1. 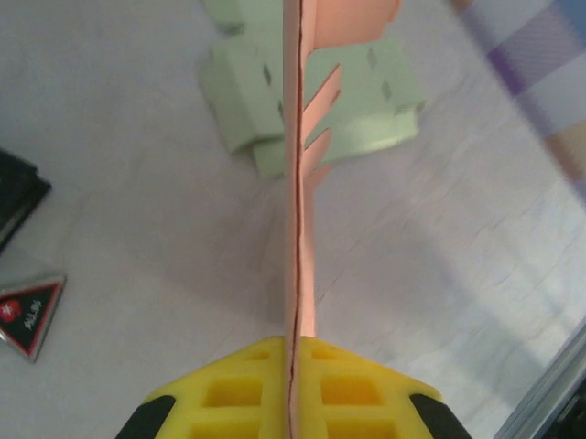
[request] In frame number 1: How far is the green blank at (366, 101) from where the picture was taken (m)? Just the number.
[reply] 0.42
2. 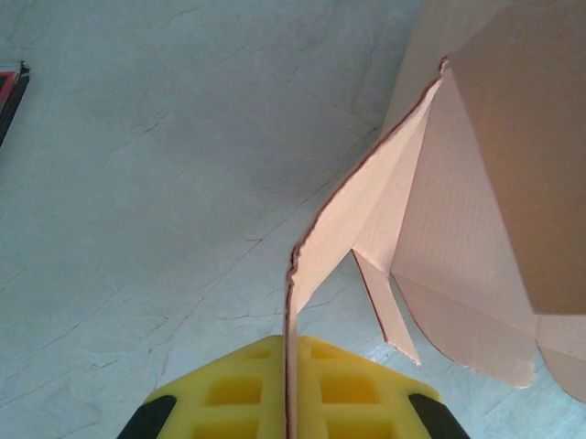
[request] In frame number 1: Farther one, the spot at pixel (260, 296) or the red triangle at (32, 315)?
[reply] spot at pixel (260, 296)
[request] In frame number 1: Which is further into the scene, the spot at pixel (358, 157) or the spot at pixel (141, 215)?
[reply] spot at pixel (358, 157)
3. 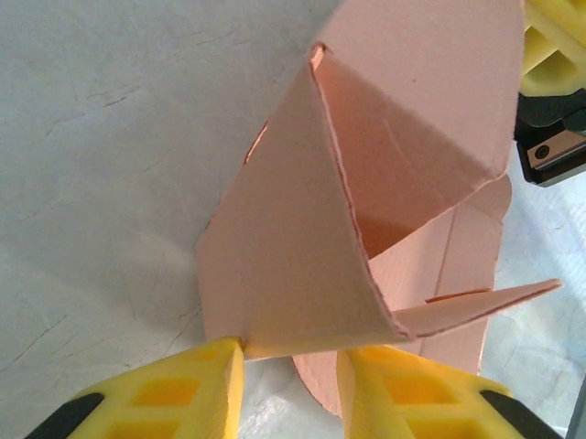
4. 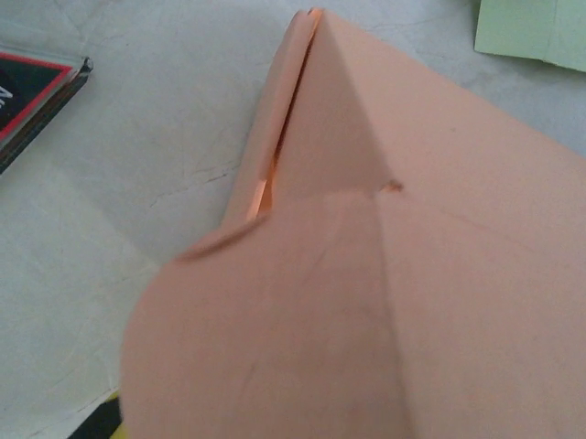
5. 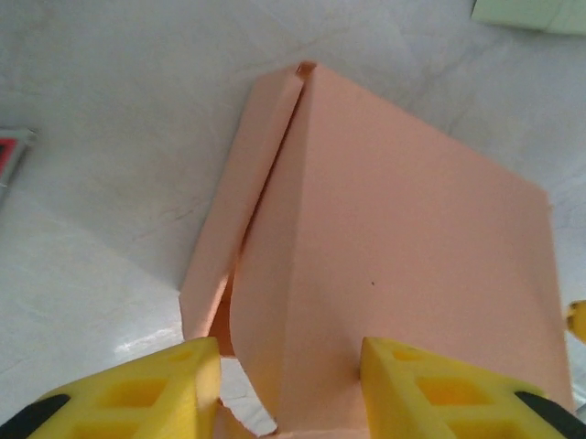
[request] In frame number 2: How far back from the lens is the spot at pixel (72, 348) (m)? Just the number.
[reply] 0.16
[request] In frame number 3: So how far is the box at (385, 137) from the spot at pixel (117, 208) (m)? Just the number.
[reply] 0.10
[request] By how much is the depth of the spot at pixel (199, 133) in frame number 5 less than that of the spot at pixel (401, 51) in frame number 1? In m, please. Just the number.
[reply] 0.31
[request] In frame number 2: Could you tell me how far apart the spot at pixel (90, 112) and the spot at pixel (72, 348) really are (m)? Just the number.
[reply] 0.11
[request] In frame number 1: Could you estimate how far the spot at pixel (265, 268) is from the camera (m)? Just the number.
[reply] 0.36
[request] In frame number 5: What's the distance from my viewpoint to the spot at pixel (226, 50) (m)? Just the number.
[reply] 0.14
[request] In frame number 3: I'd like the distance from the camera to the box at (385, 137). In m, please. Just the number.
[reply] 0.06
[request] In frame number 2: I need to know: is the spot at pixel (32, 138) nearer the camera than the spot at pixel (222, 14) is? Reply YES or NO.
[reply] YES
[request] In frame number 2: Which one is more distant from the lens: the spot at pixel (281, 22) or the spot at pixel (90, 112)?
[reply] spot at pixel (281, 22)
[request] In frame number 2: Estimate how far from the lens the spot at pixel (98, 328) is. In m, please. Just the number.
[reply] 0.17
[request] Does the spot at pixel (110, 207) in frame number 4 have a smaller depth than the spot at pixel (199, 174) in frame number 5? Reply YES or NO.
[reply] YES
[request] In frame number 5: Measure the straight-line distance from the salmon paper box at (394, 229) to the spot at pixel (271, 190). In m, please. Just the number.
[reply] 0.04
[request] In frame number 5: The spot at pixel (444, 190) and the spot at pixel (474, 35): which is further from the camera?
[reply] spot at pixel (474, 35)
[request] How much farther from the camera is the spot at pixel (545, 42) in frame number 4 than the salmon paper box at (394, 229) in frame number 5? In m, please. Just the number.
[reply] 0.09
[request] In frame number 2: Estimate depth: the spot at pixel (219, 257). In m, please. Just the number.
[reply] 0.19
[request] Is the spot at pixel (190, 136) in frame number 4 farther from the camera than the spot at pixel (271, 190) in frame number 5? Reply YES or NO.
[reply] YES
